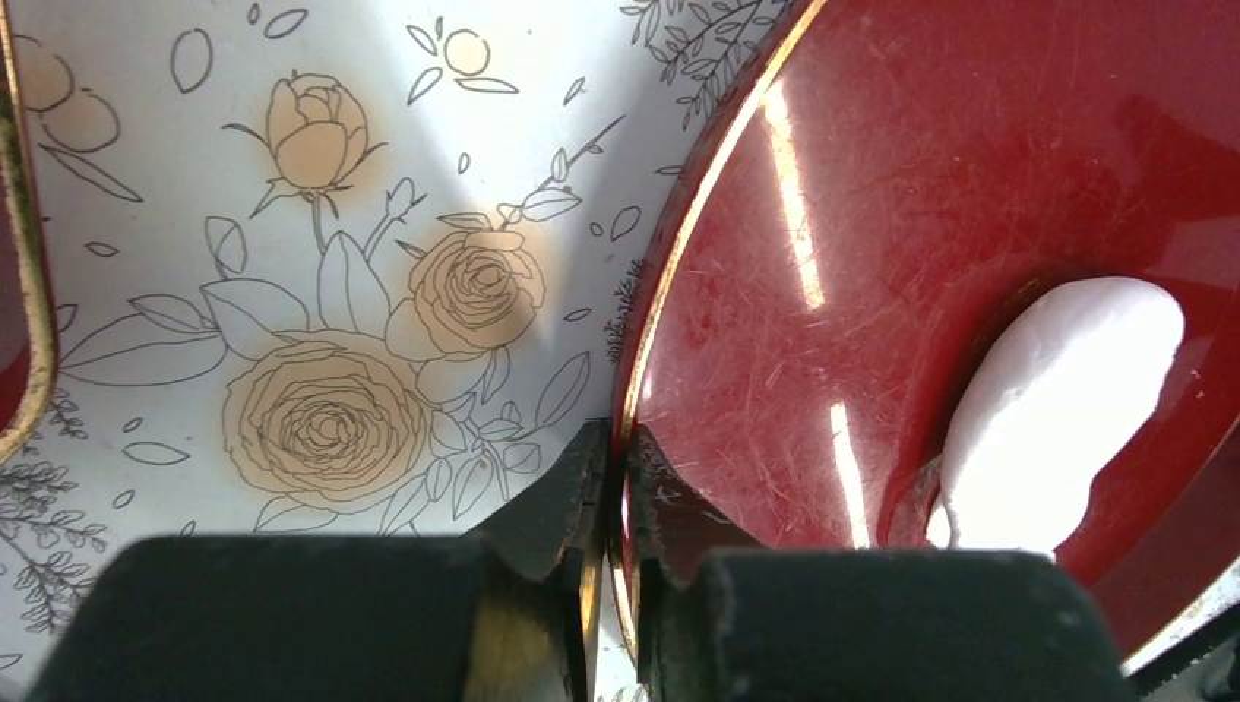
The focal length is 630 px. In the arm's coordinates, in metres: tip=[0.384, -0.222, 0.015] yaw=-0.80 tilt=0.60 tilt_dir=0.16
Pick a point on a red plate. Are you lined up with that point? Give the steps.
Red plate: pixel (978, 154)
Where the gripper would land if lowered straight down: (612, 434)
Gap right in the picture ≈ 0.093 m
Gap up in the picture ≈ 0.063 m
Picture right, in the arm's axes = (cos(yaw), sin(yaw)) = (cos(-0.80), sin(-0.80)) = (0.697, -0.717)
Picture up, in the arm's axes = (-sin(yaw), cos(yaw)) = (0.717, 0.697)
Move = gap right × picture right + gap up × picture up = 0.093 × (0.697, -0.717) + 0.063 × (0.717, 0.697) = (0.110, -0.023) m
Goal = tip + move = (0.384, -0.222) + (0.110, -0.023) = (0.494, -0.245) m
Length of the move = √(0.110² + (-0.023)²) = 0.112 m
Lined up (within 0.02 m)? 0.112 ≥ 0.02, so no
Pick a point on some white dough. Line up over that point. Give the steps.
White dough: pixel (1060, 395)
Where the gripper would land if lowered straight down: (612, 434)
Gap right in the picture ≈ 0.127 m
Gap up in the picture ≈ -0.002 m
Picture right, in the arm's axes = (cos(yaw), sin(yaw)) = (cos(-0.80), sin(-0.80)) = (0.697, -0.717)
Picture up, in the arm's axes = (-sin(yaw), cos(yaw)) = (0.717, 0.697)
Move = gap right × picture right + gap up × picture up = 0.127 × (0.697, -0.717) + (-0.002) × (0.717, 0.697) = (0.087, -0.092) m
Goal = tip + move = (0.384, -0.222) + (0.087, -0.092) = (0.471, -0.314) m
Length of the move = √(0.087² + (-0.092)²) = 0.127 m
Lined up to begin with (within 0.02 m)? 0.127 ≥ 0.02, so no
